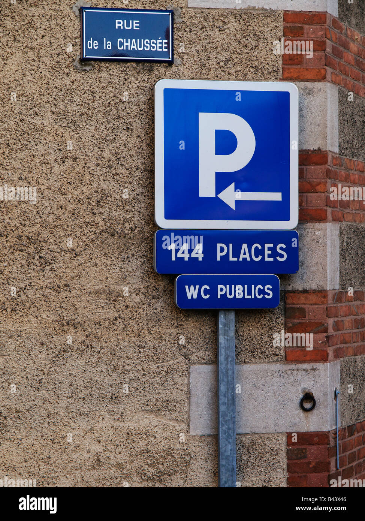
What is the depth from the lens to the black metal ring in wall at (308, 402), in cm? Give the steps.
Opposite edges: (307, 392), (307, 411)
True size across the view ≈ 11.0 cm
Size in the image = 411 - 392 = 19 px
Focal length ≈ 930 px
Depth = focal length * true size / size in the image = 930 * 11.0 / 19 = 538.4 cm
